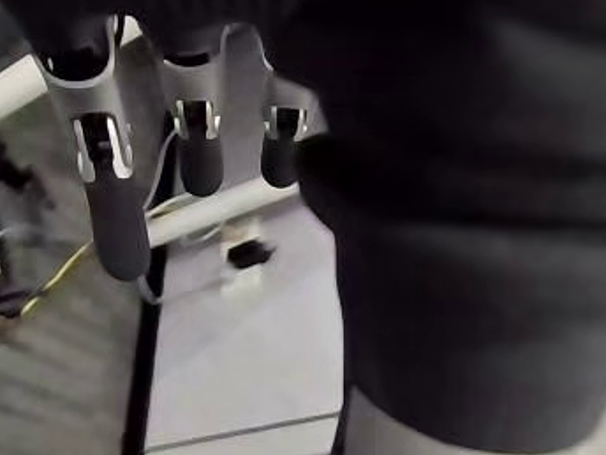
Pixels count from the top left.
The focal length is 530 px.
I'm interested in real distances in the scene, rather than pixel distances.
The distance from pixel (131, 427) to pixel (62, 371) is 16.9 cm.
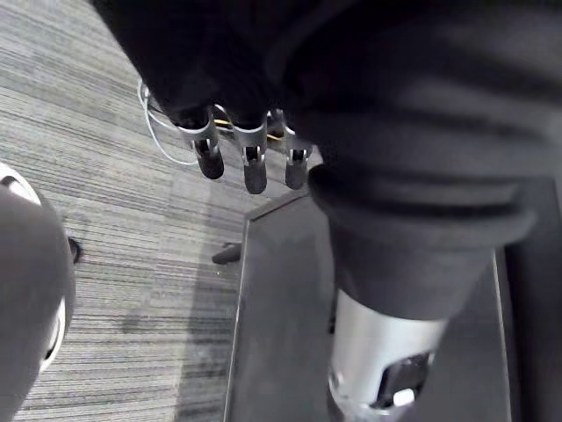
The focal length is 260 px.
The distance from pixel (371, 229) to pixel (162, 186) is 62.6 cm.
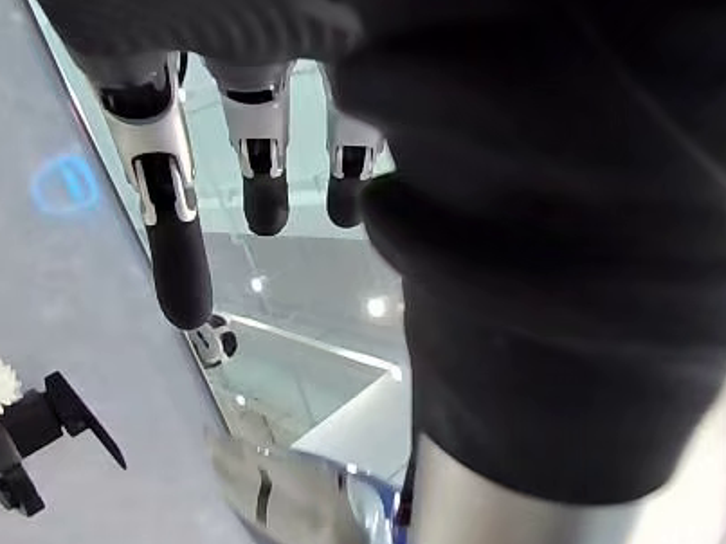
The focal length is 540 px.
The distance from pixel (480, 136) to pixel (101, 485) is 56.8 cm.
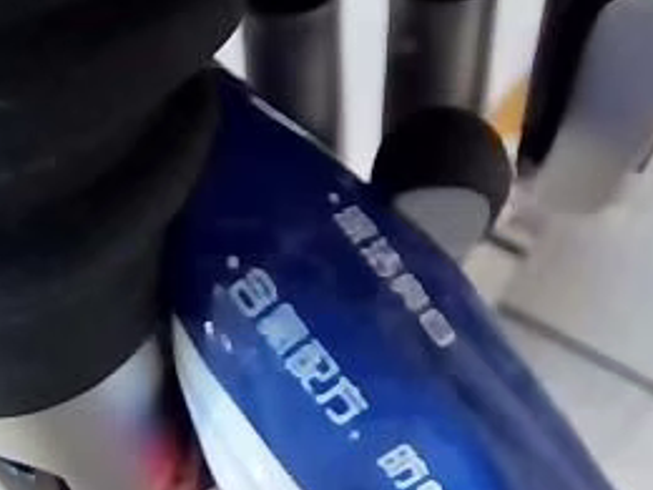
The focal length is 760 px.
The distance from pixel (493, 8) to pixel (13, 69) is 8.4 cm.
